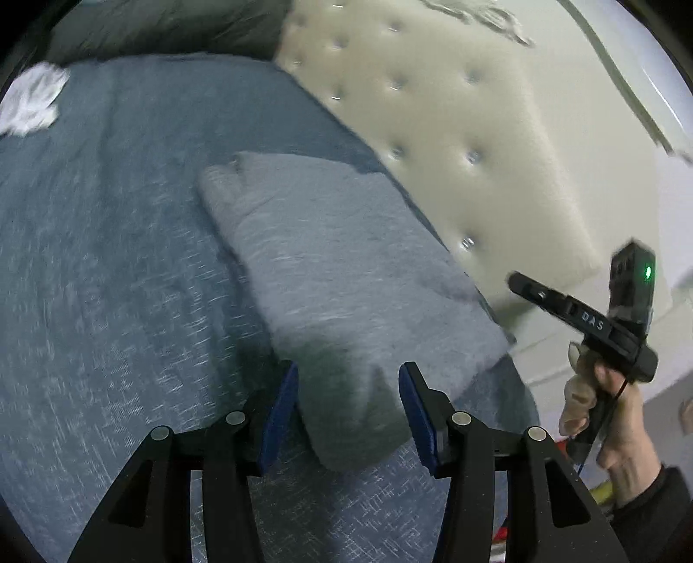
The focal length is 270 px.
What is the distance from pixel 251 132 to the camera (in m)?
0.299

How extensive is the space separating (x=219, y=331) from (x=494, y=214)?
36.8 centimetres

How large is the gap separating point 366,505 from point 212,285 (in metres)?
0.207

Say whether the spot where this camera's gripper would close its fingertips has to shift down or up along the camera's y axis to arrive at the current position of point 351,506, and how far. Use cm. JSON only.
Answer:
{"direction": "down", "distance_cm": 12.2}

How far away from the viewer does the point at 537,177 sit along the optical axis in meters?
0.268

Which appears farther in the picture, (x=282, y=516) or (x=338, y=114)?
(x=338, y=114)

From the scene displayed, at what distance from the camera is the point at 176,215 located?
0.645ft

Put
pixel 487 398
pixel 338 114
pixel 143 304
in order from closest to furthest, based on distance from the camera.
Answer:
1. pixel 143 304
2. pixel 487 398
3. pixel 338 114

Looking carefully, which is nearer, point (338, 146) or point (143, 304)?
point (143, 304)

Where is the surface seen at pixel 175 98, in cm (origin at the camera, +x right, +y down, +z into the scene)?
(-25.7, -29.6, 25.8)

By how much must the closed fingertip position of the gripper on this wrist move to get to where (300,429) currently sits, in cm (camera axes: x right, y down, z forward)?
(-3.1, 5.9, 3.8)

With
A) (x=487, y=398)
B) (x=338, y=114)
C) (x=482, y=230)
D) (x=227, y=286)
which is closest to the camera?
(x=227, y=286)

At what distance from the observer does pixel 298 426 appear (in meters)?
0.168

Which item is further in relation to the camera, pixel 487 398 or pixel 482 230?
pixel 482 230

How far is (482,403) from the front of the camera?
27.0 cm

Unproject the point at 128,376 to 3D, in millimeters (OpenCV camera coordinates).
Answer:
(-142, 54, 126)

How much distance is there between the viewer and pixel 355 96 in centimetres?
38.2

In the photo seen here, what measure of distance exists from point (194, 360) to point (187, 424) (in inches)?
1.72

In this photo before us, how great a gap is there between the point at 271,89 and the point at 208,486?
0.559 metres

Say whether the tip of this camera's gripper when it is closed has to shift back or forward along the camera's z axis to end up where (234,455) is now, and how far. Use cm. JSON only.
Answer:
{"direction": "back", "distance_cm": 7.3}

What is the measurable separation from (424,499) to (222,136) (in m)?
0.453

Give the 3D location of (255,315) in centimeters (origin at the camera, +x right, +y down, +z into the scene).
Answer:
(-6.9, 1.5, 19.5)

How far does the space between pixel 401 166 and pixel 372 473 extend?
41.0 cm

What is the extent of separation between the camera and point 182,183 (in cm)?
21.4

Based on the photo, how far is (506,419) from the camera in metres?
0.278

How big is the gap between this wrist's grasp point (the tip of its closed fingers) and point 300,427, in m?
0.076

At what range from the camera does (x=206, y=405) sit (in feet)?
0.481
